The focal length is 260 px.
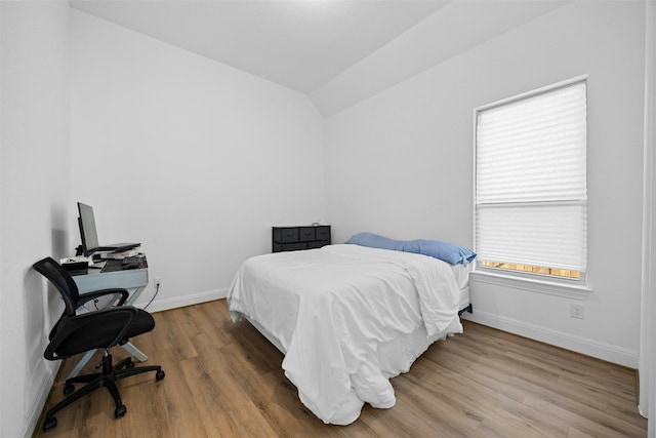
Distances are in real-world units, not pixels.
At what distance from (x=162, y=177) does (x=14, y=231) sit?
2050 millimetres

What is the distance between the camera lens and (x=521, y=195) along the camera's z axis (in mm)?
2557

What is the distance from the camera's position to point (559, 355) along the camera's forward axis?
7.06 feet

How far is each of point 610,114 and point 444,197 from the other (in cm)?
146

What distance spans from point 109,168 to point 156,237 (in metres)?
0.90

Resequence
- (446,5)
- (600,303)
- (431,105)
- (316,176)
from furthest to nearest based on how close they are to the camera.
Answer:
1. (316,176)
2. (431,105)
3. (446,5)
4. (600,303)

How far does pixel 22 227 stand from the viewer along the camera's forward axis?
4.62 ft

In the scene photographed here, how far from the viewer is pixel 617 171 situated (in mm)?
2010

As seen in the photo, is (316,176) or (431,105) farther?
(316,176)

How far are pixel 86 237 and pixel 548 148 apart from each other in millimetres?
4021

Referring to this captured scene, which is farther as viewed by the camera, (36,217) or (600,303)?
(600,303)

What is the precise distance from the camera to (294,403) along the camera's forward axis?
64.5 inches

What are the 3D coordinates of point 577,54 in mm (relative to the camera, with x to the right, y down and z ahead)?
(2067, -1358, 2154)

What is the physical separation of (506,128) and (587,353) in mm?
2109

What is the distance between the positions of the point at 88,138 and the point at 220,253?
1933mm

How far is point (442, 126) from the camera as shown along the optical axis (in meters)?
3.12

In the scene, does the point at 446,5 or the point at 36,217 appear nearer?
the point at 36,217

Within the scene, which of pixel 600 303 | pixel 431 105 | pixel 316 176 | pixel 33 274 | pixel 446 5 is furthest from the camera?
pixel 316 176

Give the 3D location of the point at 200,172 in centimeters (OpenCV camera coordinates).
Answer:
(-172, -62, 350)

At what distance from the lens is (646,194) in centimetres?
151

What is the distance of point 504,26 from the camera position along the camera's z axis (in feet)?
8.21

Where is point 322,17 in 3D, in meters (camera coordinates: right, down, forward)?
(-0.06, -2.18, 2.83)

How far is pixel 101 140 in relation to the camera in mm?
2865
